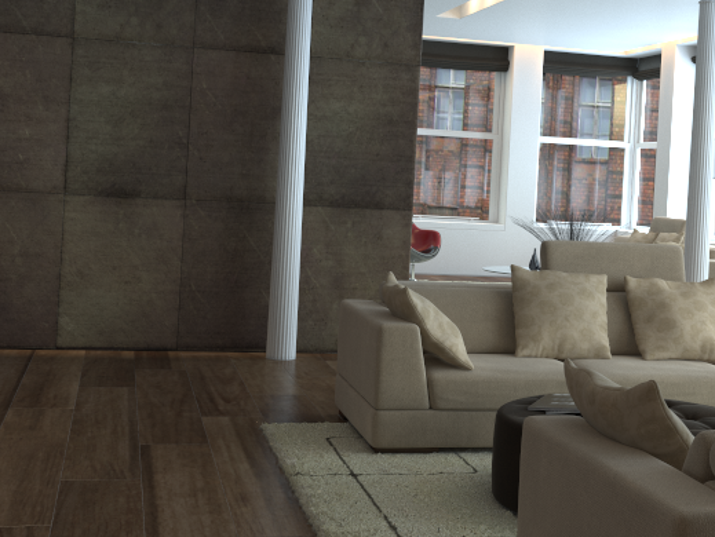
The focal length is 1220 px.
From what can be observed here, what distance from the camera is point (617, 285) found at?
6266mm

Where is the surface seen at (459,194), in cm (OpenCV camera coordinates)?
(133, -96, 1586)

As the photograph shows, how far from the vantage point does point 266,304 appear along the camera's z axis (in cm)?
833

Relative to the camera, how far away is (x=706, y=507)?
249 cm

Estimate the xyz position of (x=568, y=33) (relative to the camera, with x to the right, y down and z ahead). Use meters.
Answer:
(2.44, -2.73, 13.91)

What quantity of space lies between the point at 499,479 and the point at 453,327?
44.5 inches

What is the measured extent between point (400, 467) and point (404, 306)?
0.70 meters

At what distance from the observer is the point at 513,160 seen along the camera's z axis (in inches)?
614

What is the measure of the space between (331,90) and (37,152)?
1928 mm

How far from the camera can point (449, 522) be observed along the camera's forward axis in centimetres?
437

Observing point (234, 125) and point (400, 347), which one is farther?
point (234, 125)

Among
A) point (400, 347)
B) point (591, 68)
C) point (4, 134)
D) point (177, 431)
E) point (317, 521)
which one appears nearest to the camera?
point (317, 521)

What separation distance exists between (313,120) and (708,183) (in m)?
2.84

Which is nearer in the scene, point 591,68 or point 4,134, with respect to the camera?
point 4,134

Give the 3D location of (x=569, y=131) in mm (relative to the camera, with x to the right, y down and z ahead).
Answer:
(2835, -1829, 16103)

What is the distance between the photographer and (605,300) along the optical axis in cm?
609

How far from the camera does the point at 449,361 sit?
216 inches

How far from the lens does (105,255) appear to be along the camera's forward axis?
26.6 feet

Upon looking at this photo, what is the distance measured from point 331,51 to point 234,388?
2553 mm

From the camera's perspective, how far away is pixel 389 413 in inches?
212

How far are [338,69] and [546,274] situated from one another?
9.26 feet

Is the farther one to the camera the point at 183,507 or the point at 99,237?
the point at 99,237

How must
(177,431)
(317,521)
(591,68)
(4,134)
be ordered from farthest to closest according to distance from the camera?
(591,68) → (4,134) → (177,431) → (317,521)
